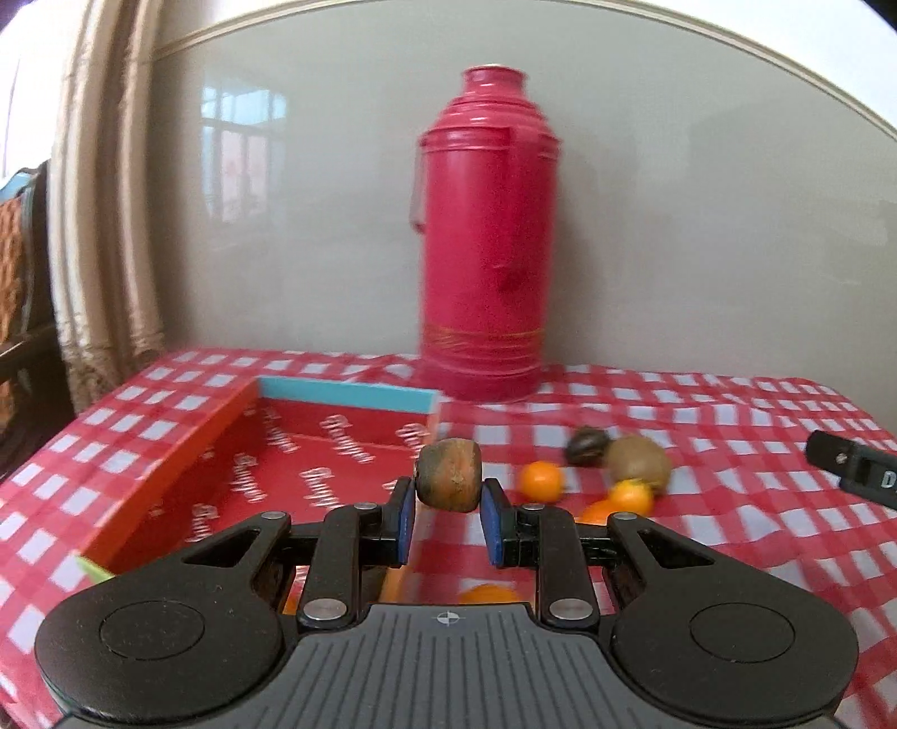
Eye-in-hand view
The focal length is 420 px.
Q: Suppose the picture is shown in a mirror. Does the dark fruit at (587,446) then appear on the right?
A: no
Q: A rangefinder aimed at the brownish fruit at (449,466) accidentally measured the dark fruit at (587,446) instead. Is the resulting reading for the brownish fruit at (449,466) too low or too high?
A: too high
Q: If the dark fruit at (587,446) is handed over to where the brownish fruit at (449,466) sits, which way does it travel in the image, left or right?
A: left
